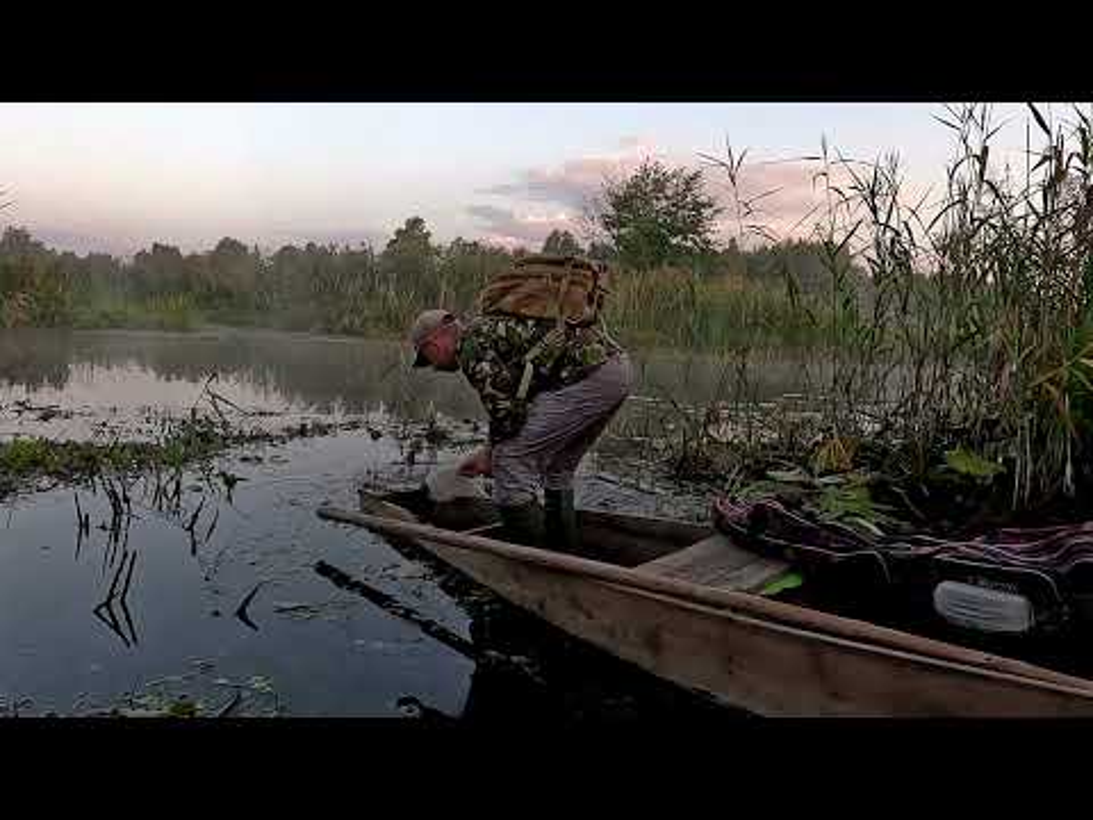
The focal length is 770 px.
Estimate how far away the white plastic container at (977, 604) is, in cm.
243.6
